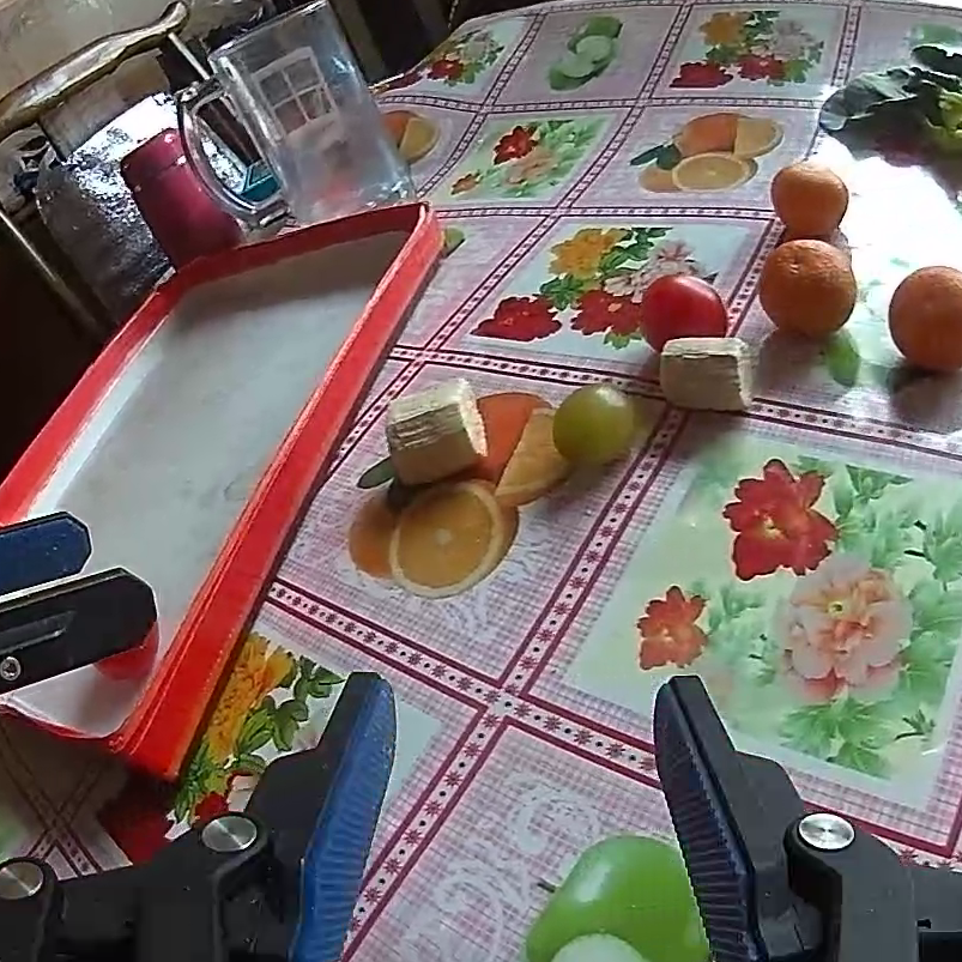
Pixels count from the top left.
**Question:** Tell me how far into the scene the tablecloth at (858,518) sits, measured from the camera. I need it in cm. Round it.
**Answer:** ~19 cm

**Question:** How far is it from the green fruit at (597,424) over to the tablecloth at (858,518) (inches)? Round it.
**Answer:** ~3 in

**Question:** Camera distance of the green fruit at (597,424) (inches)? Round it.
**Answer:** ~9 in

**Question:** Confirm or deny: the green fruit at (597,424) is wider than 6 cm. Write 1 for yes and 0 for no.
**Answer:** 0

